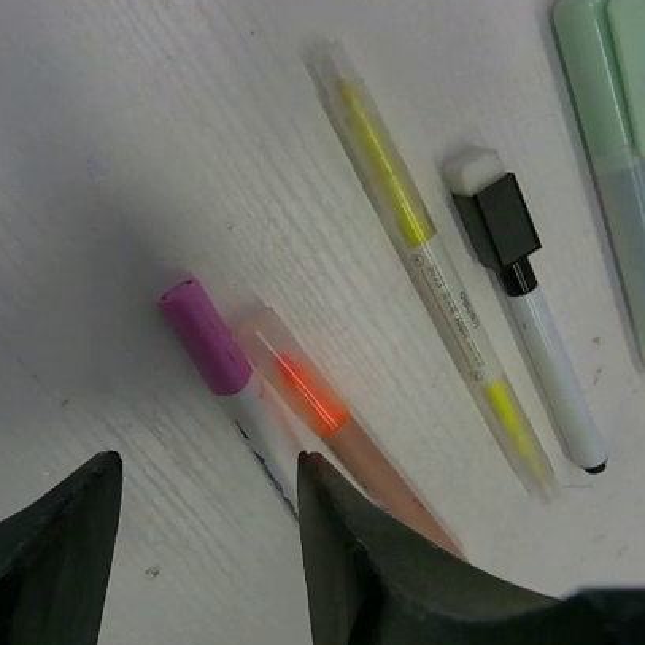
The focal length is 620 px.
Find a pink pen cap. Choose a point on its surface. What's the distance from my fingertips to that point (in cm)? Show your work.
Where the fingertips would meet: pixel (215, 469), depth ~ 14.8 cm
Pink pen cap: pixel (205, 337), depth ~ 16.1 cm
Ahead = object depth - fingertip depth = 16.1 - 14.8 = 1.3 cm
Right of the fingertips ~ -0.3 cm
Down from the fingertips ~ -3.2 cm
Total distance = sqrt(ahead**2 + right**2 + down**2) = sqrt(1.3**2 + (-0.3)**2 + (-3.2)**2) = 3.5 cm
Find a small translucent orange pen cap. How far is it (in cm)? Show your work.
Pixel: (266, 339)
Edges: (249, 318), (336, 432)
Apparent size = sqrt((336 - 249)**2 + (432 - 318)**2) = 143 px
Physical size ~ 4.2 cm
Depth = focal length * physical size / apparent size = 620 * 4.2 / 143 = 18.2 cm
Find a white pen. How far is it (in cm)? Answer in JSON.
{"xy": [488, 196], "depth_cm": 15.7}
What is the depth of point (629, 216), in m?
0.166
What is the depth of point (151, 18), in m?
0.140
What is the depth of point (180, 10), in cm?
14.1
